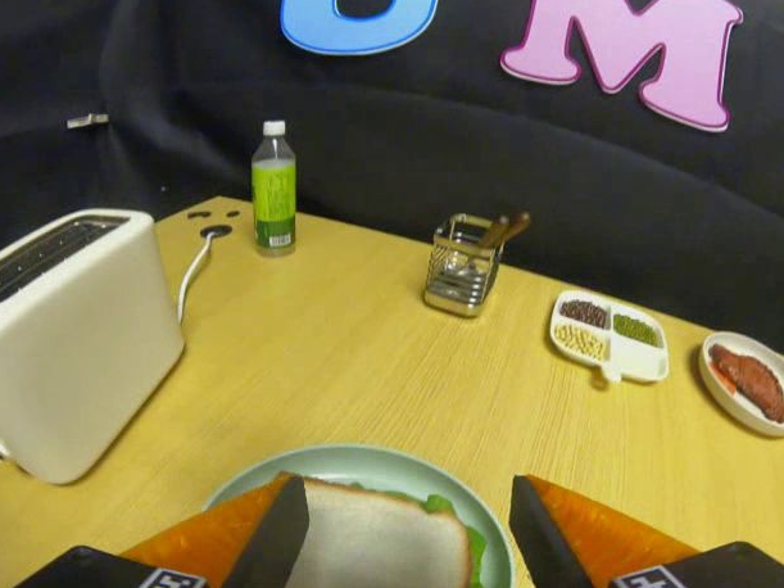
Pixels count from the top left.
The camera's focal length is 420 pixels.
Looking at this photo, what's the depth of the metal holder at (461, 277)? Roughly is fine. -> 500 millimeters
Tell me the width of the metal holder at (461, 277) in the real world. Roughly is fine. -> 80 millimeters
